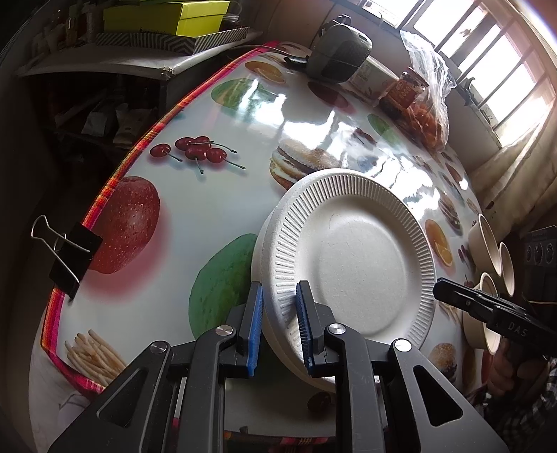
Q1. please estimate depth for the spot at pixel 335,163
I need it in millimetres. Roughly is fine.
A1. 235 millimetres.

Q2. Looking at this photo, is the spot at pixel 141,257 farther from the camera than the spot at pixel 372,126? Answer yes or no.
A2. no

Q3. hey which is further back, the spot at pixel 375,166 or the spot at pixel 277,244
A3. It's the spot at pixel 375,166.

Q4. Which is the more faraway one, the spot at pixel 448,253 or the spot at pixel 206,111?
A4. The farther one is the spot at pixel 448,253.

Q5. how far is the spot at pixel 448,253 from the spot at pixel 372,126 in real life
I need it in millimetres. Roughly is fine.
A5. Just about 250 millimetres.

